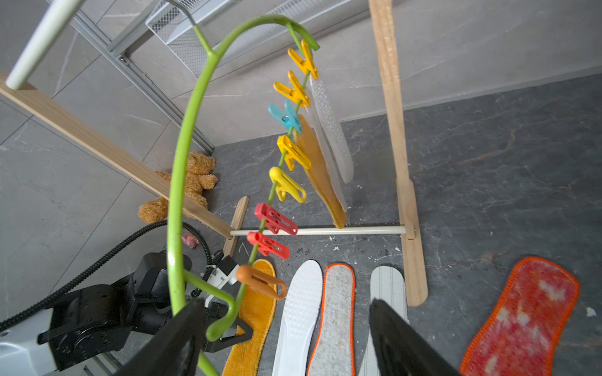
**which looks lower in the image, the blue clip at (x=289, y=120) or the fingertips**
In the image, the fingertips appear lower than the blue clip at (x=289, y=120).

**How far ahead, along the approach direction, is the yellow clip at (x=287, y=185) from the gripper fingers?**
About 15.5 cm.

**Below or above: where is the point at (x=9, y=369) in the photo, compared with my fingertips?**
In the photo, the point at (x=9, y=369) is below the fingertips.

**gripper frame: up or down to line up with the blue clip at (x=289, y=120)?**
The gripper should go up.

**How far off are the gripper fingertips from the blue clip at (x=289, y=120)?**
The blue clip at (x=289, y=120) is 21.1 cm away.

